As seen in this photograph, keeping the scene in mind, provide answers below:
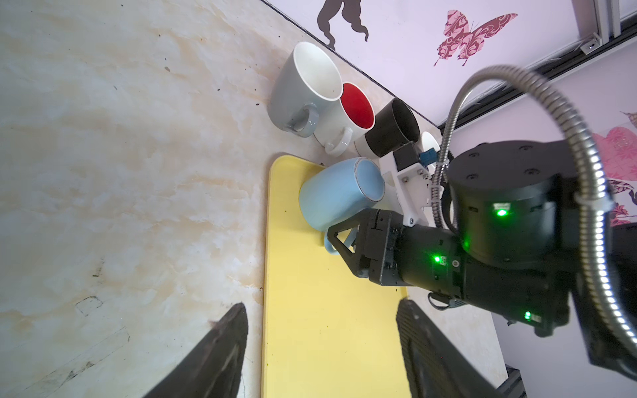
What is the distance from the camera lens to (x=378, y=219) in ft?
0.710

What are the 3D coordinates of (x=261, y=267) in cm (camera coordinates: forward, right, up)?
(26.8, -7.4, -8.8)

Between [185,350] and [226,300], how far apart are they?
49 mm

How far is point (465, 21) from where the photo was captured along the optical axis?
548 mm

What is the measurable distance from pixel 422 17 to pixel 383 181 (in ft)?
1.559

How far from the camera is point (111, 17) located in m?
0.250

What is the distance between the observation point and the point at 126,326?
7.29 inches

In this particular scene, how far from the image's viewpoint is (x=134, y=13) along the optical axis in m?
0.267

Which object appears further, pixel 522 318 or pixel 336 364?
pixel 336 364

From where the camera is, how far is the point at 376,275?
205mm

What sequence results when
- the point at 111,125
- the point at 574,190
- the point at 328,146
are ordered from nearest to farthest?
the point at 574,190 → the point at 111,125 → the point at 328,146

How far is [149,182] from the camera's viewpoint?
22.5cm

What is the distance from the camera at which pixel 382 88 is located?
24.90 inches

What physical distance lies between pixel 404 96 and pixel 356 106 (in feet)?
1.349

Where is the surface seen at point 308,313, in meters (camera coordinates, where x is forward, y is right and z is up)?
(0.283, -0.018, -0.148)

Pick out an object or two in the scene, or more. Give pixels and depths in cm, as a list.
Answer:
- yellow tray (310,344): 27.3 cm
- light blue mug (336,196): 27.1 cm

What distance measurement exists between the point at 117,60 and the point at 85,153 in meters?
0.108

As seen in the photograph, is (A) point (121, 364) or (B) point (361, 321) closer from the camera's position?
(A) point (121, 364)
